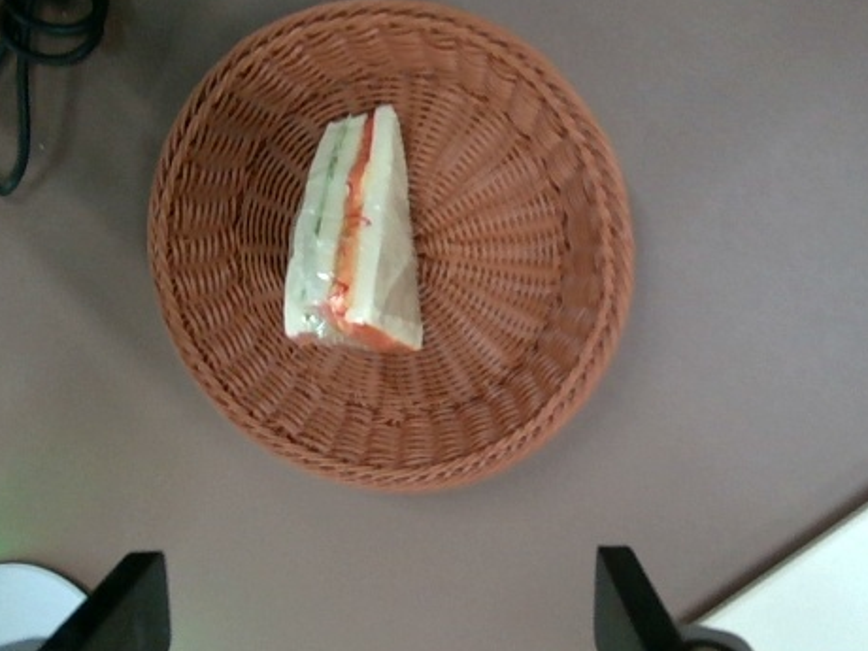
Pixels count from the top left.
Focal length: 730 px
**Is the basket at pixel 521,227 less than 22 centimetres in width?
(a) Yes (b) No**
b

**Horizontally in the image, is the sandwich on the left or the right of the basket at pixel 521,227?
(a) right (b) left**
b

